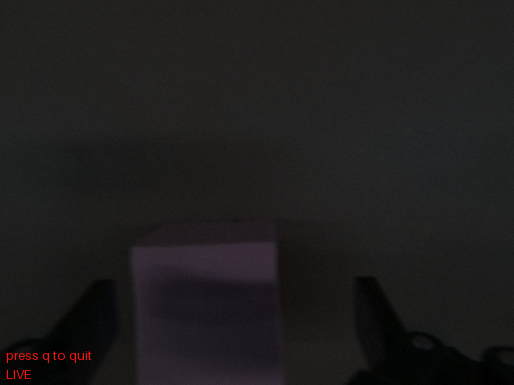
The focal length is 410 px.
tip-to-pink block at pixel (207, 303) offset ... Left: 0.4 in; down: 0.2 in; back: 0.3 in
